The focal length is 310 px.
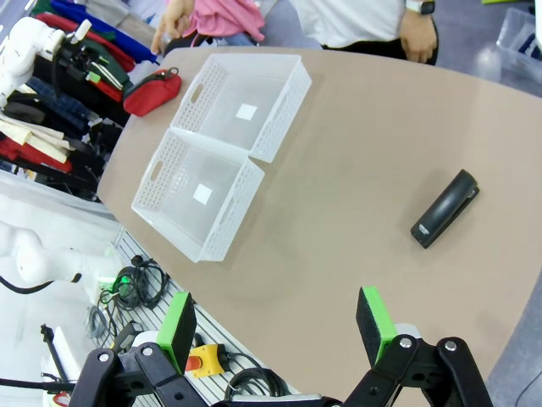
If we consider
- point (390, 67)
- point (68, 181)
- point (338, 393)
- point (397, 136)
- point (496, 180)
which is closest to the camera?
point (496, 180)

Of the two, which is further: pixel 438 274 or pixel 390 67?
pixel 390 67

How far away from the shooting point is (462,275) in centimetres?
36.0

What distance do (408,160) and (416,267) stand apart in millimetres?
165

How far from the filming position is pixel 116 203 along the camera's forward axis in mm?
886

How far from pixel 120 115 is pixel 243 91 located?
155.3 cm

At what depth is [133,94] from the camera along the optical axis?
842mm

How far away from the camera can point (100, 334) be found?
0.99 metres

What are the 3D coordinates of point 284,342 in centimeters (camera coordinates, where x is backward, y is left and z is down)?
(-47.6, -2.1, 21.9)

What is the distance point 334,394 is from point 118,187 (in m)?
0.85

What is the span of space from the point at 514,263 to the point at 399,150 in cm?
25.0

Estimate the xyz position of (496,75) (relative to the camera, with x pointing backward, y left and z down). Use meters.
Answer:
(-1.166, -1.156, -0.690)

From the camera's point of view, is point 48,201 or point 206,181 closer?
point 206,181

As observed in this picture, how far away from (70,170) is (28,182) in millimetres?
368

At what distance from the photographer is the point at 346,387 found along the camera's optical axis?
0.40 metres

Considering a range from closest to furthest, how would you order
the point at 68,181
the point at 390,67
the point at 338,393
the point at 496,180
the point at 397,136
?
1. the point at 496,180
2. the point at 338,393
3. the point at 397,136
4. the point at 390,67
5. the point at 68,181

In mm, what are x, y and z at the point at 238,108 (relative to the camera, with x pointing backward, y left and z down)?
(-684, 77, -232)

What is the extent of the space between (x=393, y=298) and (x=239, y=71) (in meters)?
0.60

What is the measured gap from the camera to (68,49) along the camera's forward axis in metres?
0.64

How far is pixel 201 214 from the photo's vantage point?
2.152 feet

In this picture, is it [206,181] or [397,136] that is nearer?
[397,136]

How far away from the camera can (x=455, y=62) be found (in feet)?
4.29

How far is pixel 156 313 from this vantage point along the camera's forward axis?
0.86 meters
